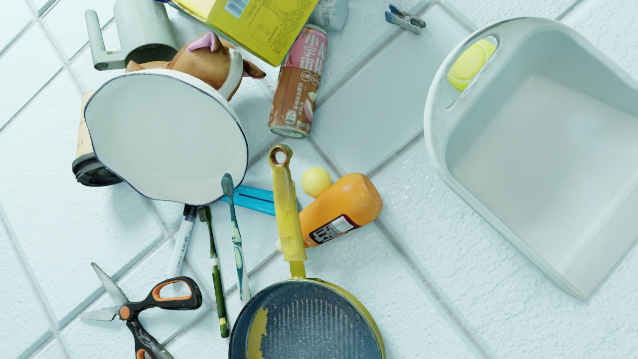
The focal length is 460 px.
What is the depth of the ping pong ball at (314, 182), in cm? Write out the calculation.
Edges: (304, 191), (327, 171)
True span across the view ≈ 4.0 cm
Span in the image = sqrt((327 - 304)^2 + (191 - 171)^2) = 30 px
Distance from the camera = focal length * true span / span in the image = 460 * 4.0 / 30 = 61.3 cm
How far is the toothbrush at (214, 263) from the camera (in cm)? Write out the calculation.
Edges: (203, 206), (225, 337)
True span across the view ≈ 18.6 cm
Span in the image = sqrt((225 - 203)^2 + (337 - 206)^2) = 133 px
Distance from the camera = focal length * true span / span in the image = 460 * 18.6 / 133 = 64.3 cm
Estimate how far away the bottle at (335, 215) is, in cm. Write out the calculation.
Edges: (301, 234), (379, 194)
True span across the view ≈ 11.1 cm
Span in the image = sqrt((379 - 301)^2 + (234 - 194)^2) = 88 px
Distance from the camera = focal length * true span / span in the image = 460 * 11.1 / 88 = 58.0 cm
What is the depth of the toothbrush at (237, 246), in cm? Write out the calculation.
Edges: (226, 173), (246, 302)
True span across the view ≈ 17.2 cm
Span in the image = sqrt((246 - 226)^2 + (302 - 173)^2) = 131 px
Distance from the camera = focal length * true span / span in the image = 460 * 17.2 / 131 = 60.4 cm
